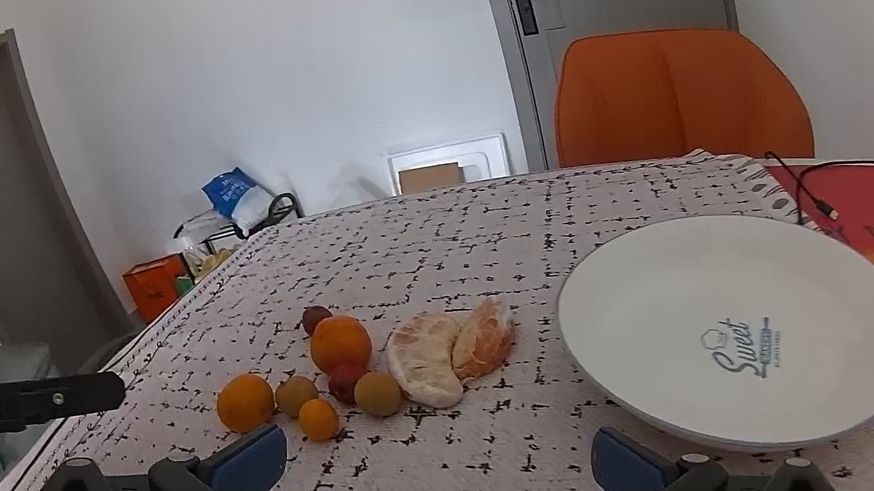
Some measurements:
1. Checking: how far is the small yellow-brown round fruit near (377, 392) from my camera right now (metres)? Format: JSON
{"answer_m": 0.266}
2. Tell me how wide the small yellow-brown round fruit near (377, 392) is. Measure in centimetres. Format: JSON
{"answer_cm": 2.7}
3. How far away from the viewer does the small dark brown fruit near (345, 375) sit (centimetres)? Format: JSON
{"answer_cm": 28.4}
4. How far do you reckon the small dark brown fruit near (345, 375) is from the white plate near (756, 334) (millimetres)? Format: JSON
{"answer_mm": 245}
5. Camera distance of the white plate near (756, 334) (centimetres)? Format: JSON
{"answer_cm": 23.2}
